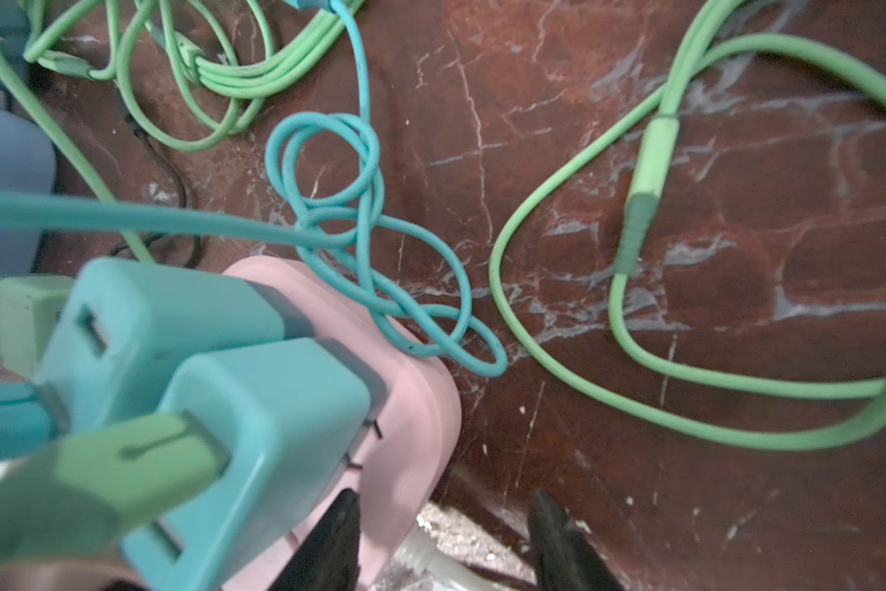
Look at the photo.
**Question:** A list sorted from nearest to farthest from the camera puts the teal plug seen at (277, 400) before the pink socket block seen at (403, 460). Is that order correct or wrong?
**Answer:** Correct

**Question:** If a function returns true when its first argument is farther from the camera, does `check(the teal plug, the pink socket block seen at (403, 460))` return true?
**Answer:** No

